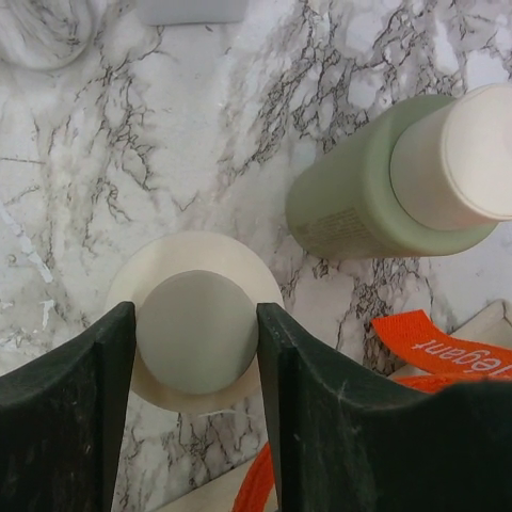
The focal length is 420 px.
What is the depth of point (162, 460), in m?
0.282
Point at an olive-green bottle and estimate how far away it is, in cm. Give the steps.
Pixel: (347, 213)
Opposite edges: (410, 100), (432, 255)
Span in pixels = sqrt((432 - 410)^2 + (255 - 100)^2) = 157 px
Actual span ≈ 6.6 cm
Depth = focal length * actual span / span in pixels = 420 * 6.6 / 157 = 17.7 cm
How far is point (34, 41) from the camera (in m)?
0.243
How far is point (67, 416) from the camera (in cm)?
7.7
